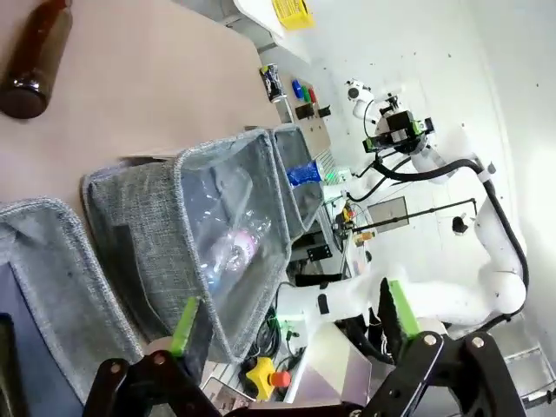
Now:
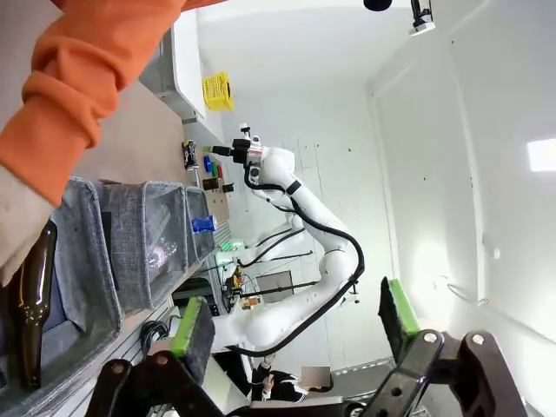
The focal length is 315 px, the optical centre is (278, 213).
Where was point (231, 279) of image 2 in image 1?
[341, 214]
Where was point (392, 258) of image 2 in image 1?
[507, 170]
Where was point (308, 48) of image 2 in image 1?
out of view
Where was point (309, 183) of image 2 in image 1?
[412, 98]
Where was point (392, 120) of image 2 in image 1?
[489, 20]
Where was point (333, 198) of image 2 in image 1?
[439, 111]
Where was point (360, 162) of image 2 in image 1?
[463, 68]
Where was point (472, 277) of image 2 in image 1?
out of view
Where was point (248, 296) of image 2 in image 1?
[360, 230]
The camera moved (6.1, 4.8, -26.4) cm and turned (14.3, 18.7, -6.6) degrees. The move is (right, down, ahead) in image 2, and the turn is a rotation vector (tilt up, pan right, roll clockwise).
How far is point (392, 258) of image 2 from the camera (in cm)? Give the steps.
Match in image 1: (507, 170)
Lens distortion: too large to triangulate
Depth ≈ 376.7 cm
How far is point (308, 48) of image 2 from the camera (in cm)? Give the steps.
Match in image 1: out of view, so can't triangulate
Depth ≈ 272.7 cm
